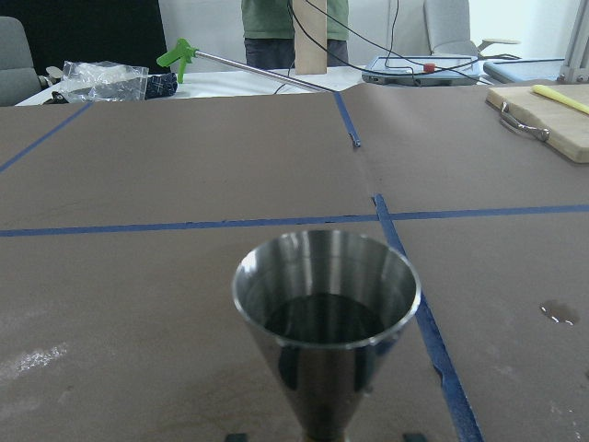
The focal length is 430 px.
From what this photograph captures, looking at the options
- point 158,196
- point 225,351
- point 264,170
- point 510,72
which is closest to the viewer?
point 225,351

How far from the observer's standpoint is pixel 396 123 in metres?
0.558

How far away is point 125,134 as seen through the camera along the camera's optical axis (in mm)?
562

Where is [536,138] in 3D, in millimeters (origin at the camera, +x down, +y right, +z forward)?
(-98, 279, 494)

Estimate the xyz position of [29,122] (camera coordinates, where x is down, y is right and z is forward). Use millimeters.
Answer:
(-147, -389, 626)

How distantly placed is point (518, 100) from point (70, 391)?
1.944ft

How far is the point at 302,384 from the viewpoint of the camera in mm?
113

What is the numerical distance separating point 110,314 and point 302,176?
230 millimetres

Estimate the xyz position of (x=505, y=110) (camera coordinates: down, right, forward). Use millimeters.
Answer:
(-149, 276, 560)

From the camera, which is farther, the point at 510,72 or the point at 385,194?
the point at 510,72

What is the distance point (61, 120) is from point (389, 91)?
504 mm

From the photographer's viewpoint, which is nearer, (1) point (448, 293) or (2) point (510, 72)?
(1) point (448, 293)

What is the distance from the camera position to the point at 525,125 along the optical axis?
50.3cm

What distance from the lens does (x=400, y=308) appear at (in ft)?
0.375

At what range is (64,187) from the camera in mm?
436

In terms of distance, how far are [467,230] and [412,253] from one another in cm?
5.7

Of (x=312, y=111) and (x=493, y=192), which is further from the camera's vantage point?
(x=312, y=111)

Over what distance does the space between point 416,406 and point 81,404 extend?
167mm

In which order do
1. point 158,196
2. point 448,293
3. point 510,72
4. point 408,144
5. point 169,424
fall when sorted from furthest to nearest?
point 510,72 > point 408,144 > point 158,196 > point 448,293 > point 169,424

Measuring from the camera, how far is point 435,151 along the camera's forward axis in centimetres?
47.6

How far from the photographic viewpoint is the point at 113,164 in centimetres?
48.0

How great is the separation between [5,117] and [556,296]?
2.458 feet

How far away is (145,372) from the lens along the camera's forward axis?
0.232 m
